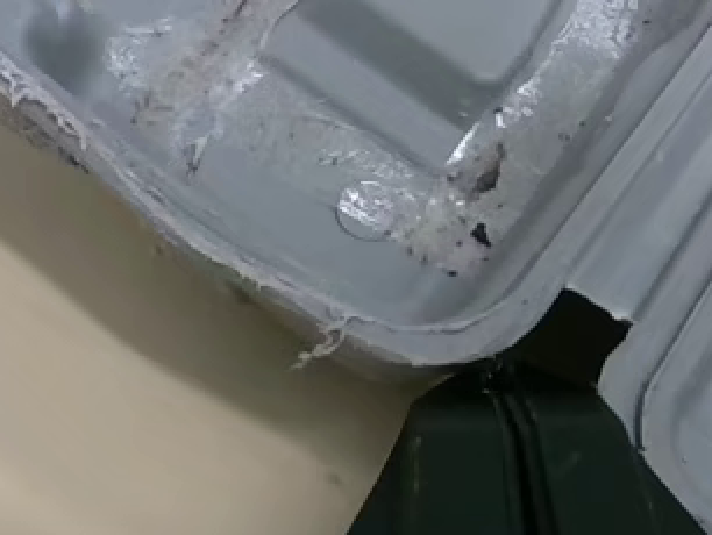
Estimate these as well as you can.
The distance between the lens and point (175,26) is 4.6 in.
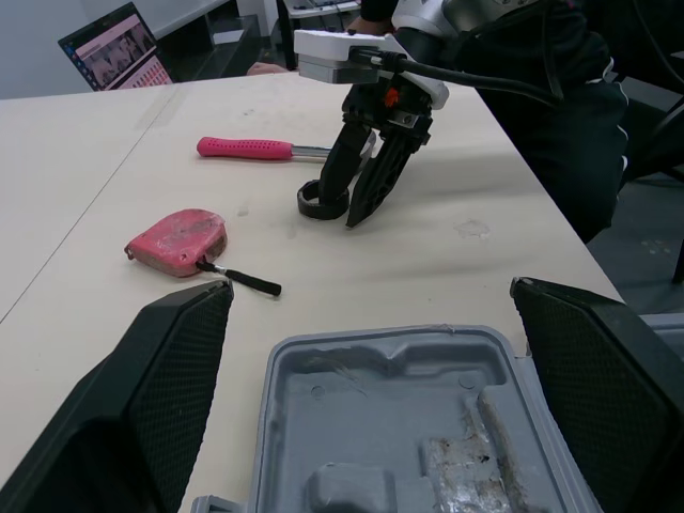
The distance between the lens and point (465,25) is 11.0 in.
